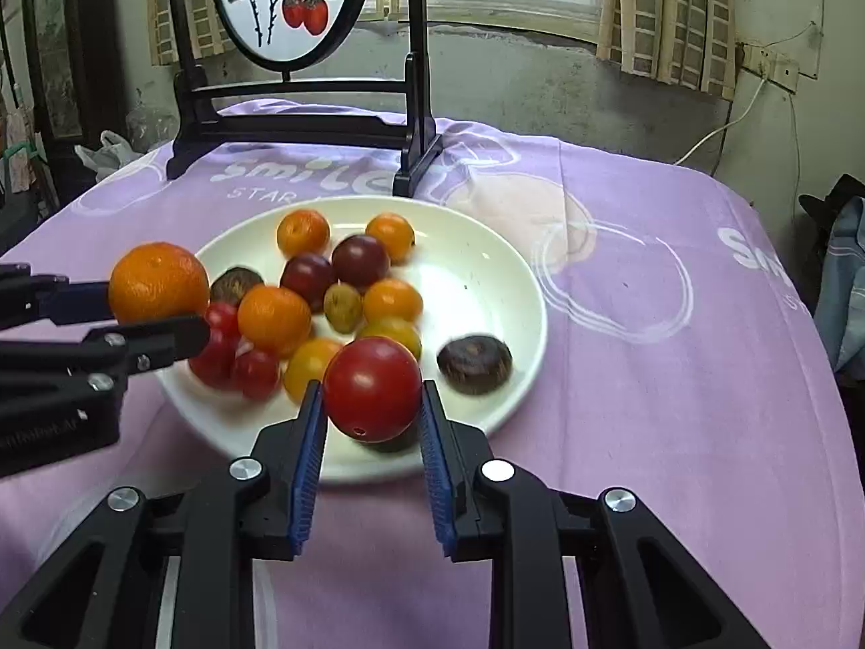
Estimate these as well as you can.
The red cherry tomato located at [372, 383] is the target; the vertical direction the orange located at [157, 281] needs to travel in the image is down.
Moving the red cherry tomato located at [372, 383] over to the orange located at [157, 281] requires a horizontal shift in the frame to the left.
In this picture, the orange located at [157, 281] is positioned, with respect to the white oval plate located at [476, 287], to the left.
To sit at the horizontal centre of the frame, the purple cloth located at [687, 383] should move left.
the depth move for the white oval plate located at [476, 287] to reach the orange located at [157, 281], relative to the camera, is closer
